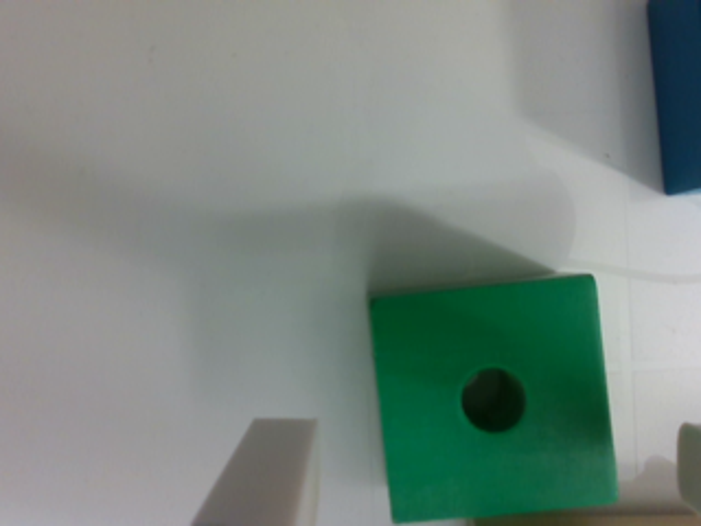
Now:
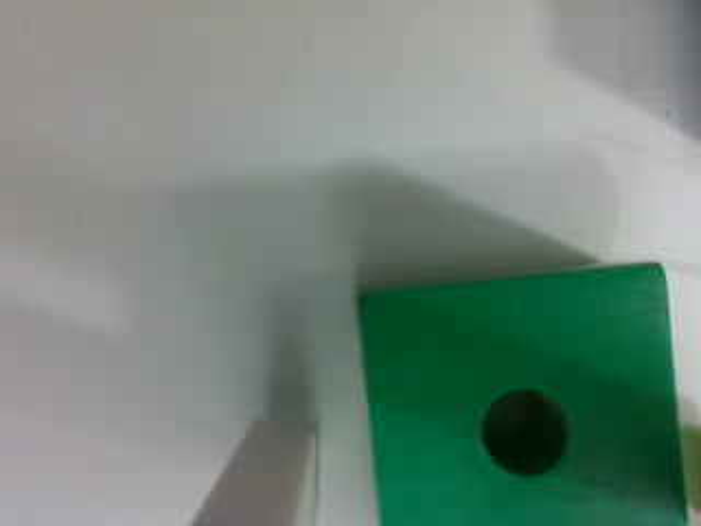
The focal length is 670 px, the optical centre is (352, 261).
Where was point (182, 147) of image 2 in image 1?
[231, 186]
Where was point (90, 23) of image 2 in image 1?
[160, 90]
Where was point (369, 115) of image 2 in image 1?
[375, 159]
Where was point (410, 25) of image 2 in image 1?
[406, 90]
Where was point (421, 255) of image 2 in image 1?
[416, 268]
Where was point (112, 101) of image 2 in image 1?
[177, 151]
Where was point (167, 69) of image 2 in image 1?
[219, 125]
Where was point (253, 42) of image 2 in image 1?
[285, 105]
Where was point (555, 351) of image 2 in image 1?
[514, 340]
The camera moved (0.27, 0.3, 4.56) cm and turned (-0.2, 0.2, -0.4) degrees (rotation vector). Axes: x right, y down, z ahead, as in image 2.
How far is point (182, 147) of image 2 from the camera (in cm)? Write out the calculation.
In image 1: (231, 186)
Lens distortion: small
With the camera's turn undone = (231, 186) rotated by (0.2, -0.2, 0.4) degrees = (229, 183)
Parallax in x = 229 − 182 = 47 px
Pixels from centre = 229 − 352 = -123 px
Depth = (focal length × move right − pixels from centre × move ahead) ÷ parallax = (670 × 0.27 − (-123) × 4.56) ÷ 47 = (180.9 − (-560.88)) ÷ 47 = 741.78 ÷ 47 = 15.8 cm
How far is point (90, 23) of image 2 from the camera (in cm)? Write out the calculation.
In image 1: (160, 90)
Lens distortion: small
With the camera's turn undone = (160, 90) rotated by (0.2, -0.2, 0.4) degrees = (159, 86)
Parallax in x = 159 − 90 = 69 px
Pixels from centre = 159 − 352 = -193 px
Depth = (focal length × move right − pixels from centre × move ahead) ÷ parallax = (670 × 0.27 − (-193) × 4.56) ÷ 69 = (180.9 − (-880.08)) ÷ 69 = 1060.98 ÷ 69 = 15.4 cm
